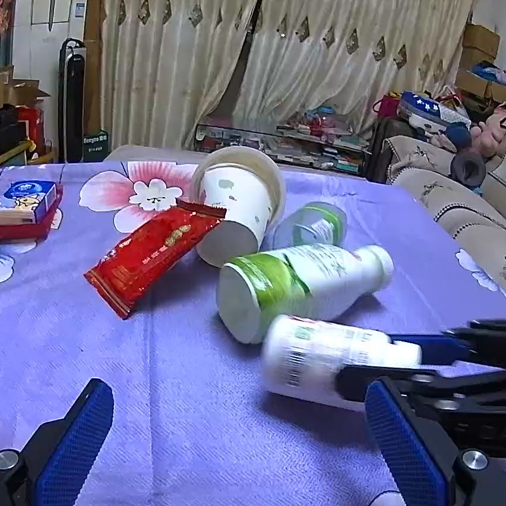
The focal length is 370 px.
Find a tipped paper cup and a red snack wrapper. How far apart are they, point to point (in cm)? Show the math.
Tipped paper cup: pixel (238, 202), depth ≈ 29.5 cm
Red snack wrapper: pixel (154, 255), depth ≈ 27.0 cm
Gap in the image plane ≈ 7.8 cm
Depth gap = 29.5 − 27.0 = 2.5 cm
Straight-line distance = √(gap in the image plane² + depth gap²) = √(7.8² + 2.5²) = 8.2 cm
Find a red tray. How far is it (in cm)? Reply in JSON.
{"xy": [12, 233], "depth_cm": 30.2}
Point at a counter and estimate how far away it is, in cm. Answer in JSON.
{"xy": [12, 374], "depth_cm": 19.3}
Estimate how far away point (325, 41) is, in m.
2.192
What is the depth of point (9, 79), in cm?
150.9
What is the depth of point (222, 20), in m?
2.105
